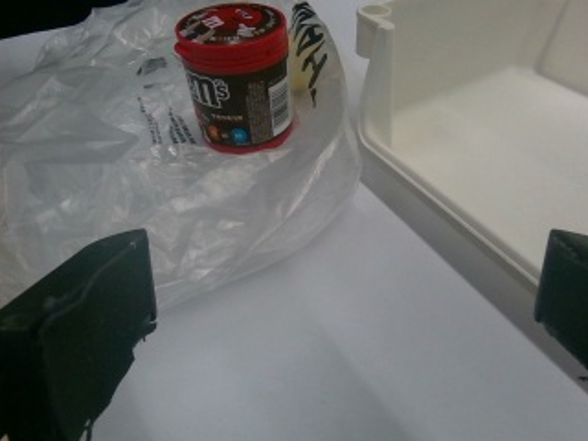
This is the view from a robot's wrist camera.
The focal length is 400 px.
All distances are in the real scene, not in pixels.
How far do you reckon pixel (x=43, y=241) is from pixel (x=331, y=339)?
Roughly 13.9 centimetres.
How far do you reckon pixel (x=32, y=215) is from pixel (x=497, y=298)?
Roughly 22.2 centimetres.
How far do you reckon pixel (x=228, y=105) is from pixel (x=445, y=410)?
Roughly 19.1 centimetres.
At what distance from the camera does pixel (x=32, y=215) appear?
The camera is 19.2 centimetres from pixel (x=32, y=215).
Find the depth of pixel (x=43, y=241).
Somewhere near 18.7 centimetres.
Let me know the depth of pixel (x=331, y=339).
It's 17.6 centimetres away.
